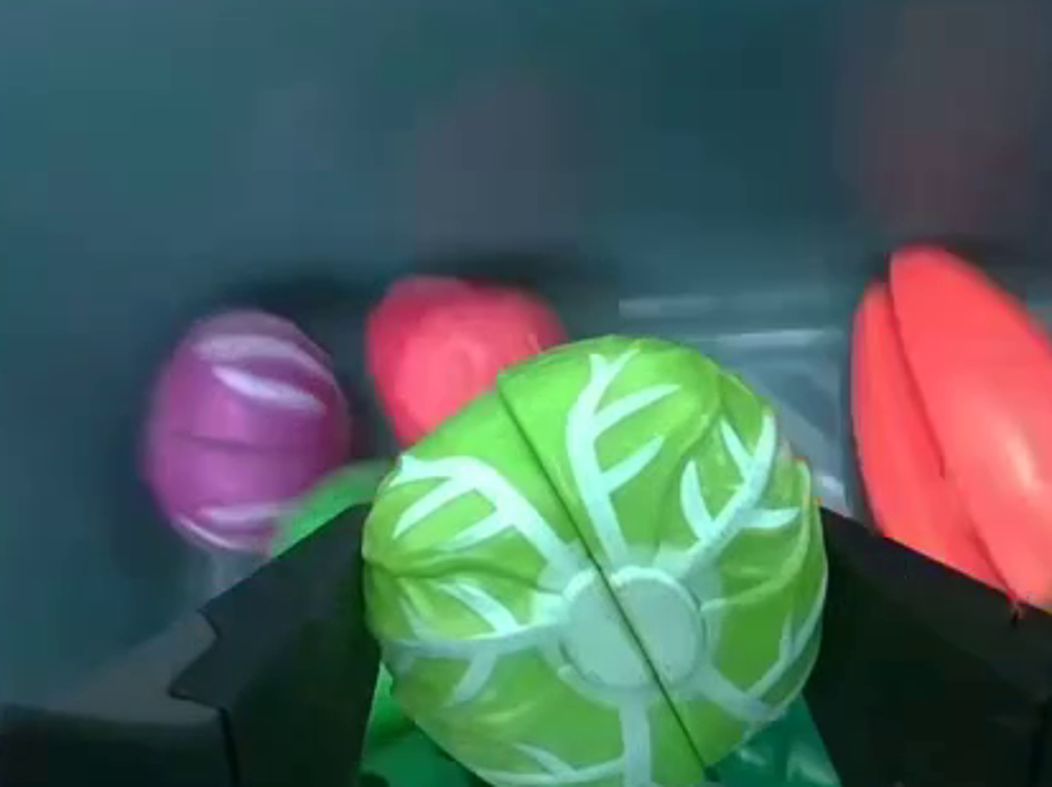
Which way should the teal bin at (177, 120) slide to get farther from the centre of the photo, right or left?
left
Measuring sideways from the teal bin at (177, 120), which edge of the frame, right or left, could a ruler reach only in the longest distance?
right
